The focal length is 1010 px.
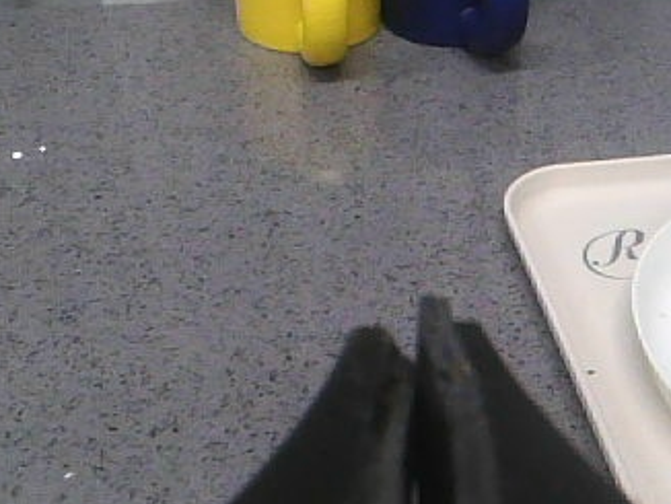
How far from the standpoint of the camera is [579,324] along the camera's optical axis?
1.245 ft

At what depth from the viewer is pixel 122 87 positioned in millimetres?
551

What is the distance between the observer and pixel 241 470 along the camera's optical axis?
1.091 ft

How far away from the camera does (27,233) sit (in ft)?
1.456

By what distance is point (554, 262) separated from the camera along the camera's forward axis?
0.409m

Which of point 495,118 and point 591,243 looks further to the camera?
point 495,118

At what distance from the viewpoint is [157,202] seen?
459 millimetres

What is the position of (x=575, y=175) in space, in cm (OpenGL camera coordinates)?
(10.8, 3.4, -44.8)

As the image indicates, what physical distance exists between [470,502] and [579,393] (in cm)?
26.8

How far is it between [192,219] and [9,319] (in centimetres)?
8.7

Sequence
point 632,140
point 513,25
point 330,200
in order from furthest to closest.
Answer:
point 513,25, point 632,140, point 330,200

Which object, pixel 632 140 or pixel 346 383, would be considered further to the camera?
pixel 632 140

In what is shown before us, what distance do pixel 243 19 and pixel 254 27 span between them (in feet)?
0.034

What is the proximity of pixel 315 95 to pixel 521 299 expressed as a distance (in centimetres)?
19.4

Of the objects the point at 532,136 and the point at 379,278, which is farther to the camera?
the point at 532,136

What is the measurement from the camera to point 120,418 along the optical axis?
1.160ft

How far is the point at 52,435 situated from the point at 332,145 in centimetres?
20.5

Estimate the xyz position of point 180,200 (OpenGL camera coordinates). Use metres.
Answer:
(-0.070, 0.023, -0.460)

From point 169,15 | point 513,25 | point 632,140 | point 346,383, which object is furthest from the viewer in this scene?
point 169,15

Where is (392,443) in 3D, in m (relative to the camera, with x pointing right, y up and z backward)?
(0.005, -0.018, -0.095)

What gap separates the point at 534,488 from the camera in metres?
0.082

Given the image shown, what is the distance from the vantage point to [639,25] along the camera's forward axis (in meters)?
0.596

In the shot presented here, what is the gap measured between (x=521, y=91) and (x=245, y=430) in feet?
0.886
